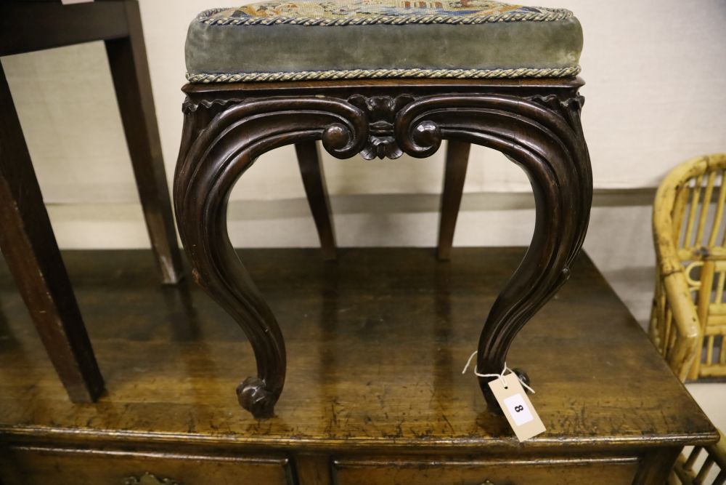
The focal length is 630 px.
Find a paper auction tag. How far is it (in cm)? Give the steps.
Pixel: (517, 406)
Edge pixels: (499, 377), (533, 435)
Apparent size = sqrt((533 - 499)**2 + (435 - 377)**2) = 67 px
Actual size ~ 7.2 cm
Depth = focal length * actual size / apparent size = 630 * 7.2 / 67 = 67.7 cm
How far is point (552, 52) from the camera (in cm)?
55.4
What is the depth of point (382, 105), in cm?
57.0
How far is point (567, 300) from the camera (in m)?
0.912
